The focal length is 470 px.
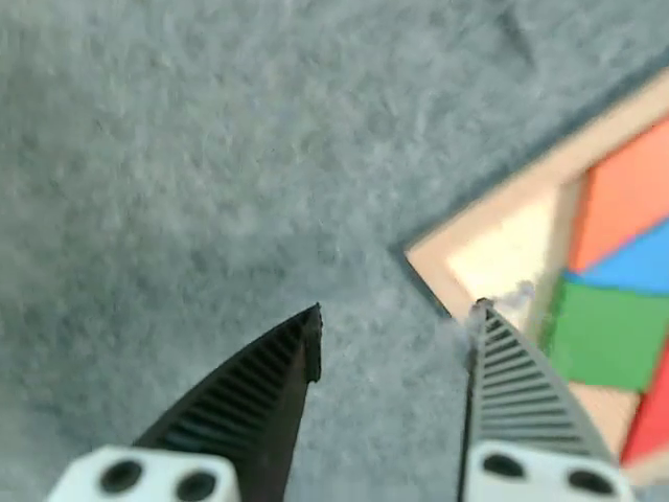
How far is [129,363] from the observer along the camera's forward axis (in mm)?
199

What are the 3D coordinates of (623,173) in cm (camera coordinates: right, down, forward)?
(8.6, -2.3, 14.1)

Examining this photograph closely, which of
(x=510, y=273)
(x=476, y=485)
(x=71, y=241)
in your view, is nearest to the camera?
(x=476, y=485)

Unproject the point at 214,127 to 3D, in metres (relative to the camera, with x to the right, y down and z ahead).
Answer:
(-0.042, -0.043, 0.167)

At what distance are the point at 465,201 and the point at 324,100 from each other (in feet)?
0.19

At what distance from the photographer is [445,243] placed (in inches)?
6.15

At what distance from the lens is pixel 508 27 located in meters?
0.14

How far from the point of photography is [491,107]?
15.1cm

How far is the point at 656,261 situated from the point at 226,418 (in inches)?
5.33

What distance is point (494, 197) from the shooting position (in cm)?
15.0

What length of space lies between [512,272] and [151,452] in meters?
0.13

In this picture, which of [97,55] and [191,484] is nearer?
[191,484]

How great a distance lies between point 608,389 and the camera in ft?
0.53

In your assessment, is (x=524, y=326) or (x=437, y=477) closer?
(x=524, y=326)

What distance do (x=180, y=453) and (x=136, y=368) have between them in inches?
5.18

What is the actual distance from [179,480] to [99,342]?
14.7cm

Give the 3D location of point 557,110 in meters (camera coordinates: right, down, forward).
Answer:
(0.070, -0.044, 0.148)

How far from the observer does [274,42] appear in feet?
0.51

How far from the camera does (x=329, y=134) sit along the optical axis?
161 millimetres

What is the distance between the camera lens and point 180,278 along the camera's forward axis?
0.606 feet

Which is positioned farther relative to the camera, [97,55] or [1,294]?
[1,294]

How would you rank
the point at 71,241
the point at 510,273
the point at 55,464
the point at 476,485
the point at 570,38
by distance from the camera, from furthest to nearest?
the point at 55,464 → the point at 71,241 → the point at 510,273 → the point at 570,38 → the point at 476,485

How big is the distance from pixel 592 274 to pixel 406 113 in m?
0.08
